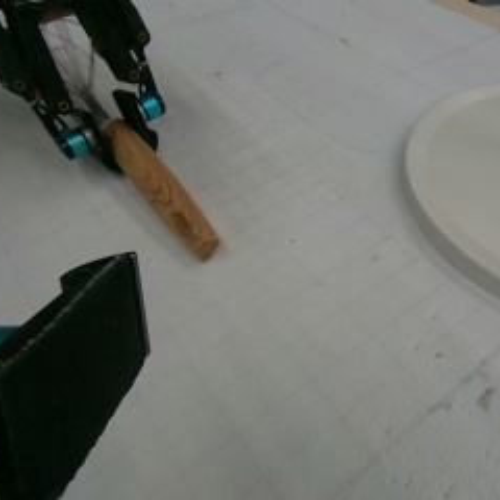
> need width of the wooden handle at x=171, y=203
0.020 meters
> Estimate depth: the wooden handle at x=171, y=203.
0.238 meters
